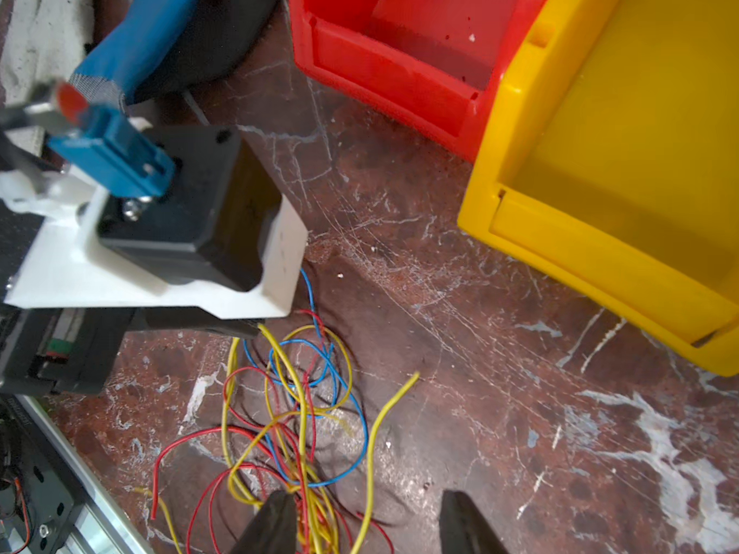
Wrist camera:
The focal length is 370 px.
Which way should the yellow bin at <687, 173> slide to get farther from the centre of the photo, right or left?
right
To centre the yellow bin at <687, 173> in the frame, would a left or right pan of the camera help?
right
